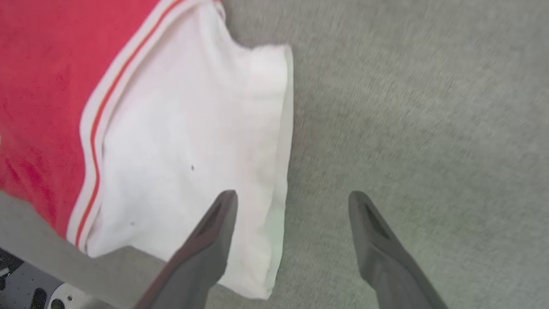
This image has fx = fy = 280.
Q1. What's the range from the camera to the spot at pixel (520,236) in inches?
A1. 4.8

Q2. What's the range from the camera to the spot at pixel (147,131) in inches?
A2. 5.5

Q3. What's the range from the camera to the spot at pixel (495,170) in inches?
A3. 4.8

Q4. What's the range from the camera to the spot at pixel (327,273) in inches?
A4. 5.5

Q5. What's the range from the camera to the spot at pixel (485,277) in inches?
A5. 5.0

